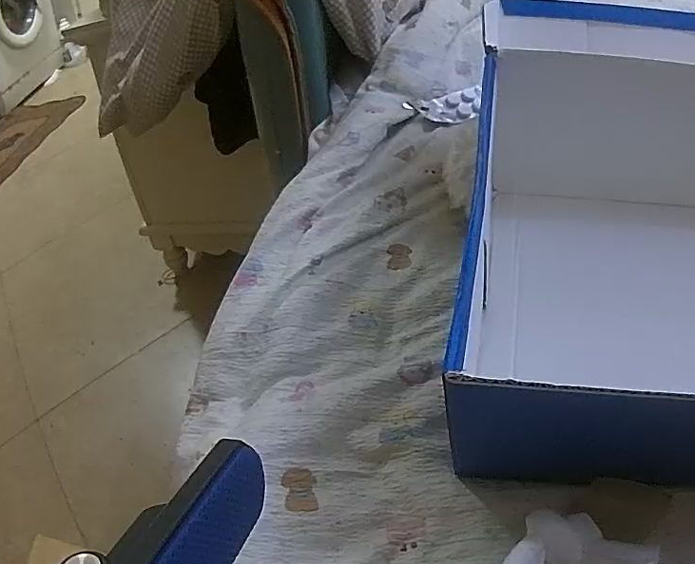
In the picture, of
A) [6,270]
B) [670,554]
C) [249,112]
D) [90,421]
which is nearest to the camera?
[670,554]

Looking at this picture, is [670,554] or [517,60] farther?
[517,60]

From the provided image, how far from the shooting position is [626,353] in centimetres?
32.2

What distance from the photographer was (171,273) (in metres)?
1.263

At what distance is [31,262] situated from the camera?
142.3 centimetres

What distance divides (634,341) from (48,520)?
965 millimetres

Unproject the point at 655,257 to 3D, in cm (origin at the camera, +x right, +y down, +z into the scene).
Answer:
(20.9, -1.7, 36.0)

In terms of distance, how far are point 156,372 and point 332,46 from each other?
2.273 feet

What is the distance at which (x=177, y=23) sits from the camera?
62.5cm

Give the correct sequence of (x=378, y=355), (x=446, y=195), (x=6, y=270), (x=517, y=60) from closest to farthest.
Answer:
(x=517, y=60) → (x=378, y=355) → (x=446, y=195) → (x=6, y=270)

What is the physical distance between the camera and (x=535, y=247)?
38.7 cm

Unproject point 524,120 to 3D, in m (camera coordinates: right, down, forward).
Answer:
(0.114, -0.108, 0.365)

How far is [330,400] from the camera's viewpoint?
13.75 inches

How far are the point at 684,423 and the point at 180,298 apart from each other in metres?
1.114

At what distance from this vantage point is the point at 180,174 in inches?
39.90

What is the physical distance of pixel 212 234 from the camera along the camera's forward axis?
111.4cm

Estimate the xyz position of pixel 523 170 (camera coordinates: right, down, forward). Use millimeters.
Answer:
(123, -80, 399)

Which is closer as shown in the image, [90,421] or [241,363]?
[241,363]

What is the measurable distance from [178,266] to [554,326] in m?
1.011

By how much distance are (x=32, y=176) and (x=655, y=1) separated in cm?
191.0

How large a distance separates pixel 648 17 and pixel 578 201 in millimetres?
255

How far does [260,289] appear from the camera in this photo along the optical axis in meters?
0.429

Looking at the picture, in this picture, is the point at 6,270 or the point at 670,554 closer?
the point at 670,554
